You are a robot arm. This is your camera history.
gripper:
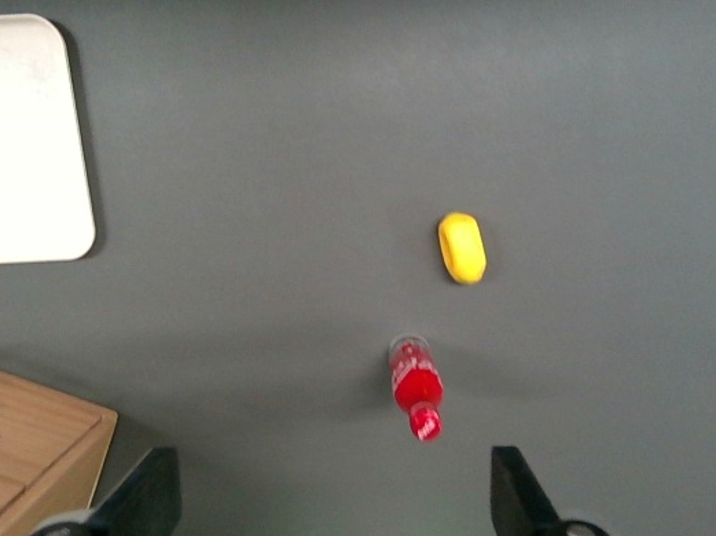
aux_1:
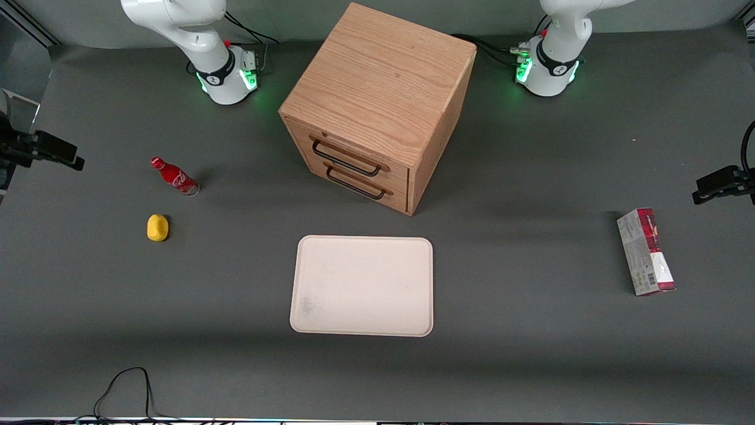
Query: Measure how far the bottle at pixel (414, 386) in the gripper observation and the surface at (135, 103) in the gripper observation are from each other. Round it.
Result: The vector from the bottle at pixel (414, 386) in the gripper observation to the surface at (135, 103) in the gripper observation has a length of 44cm.
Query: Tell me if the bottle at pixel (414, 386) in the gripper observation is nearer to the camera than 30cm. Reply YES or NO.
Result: NO
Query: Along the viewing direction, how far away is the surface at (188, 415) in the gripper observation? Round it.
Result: The surface at (188, 415) in the gripper observation lies at roughly 67cm from the camera.
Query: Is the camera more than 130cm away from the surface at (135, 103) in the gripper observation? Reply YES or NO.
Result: NO
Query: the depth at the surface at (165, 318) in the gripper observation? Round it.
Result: The camera depth at the surface at (165, 318) in the gripper observation is 65cm.
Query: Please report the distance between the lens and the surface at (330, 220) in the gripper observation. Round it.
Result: The estimated depth of the surface at (330, 220) in the gripper observation from the camera is 62cm.
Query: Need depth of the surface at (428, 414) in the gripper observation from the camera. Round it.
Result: The surface at (428, 414) in the gripper observation has a depth from the camera of 48cm.
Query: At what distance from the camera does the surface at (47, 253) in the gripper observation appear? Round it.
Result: By my estimate, the surface at (47, 253) in the gripper observation is 63cm from the camera.
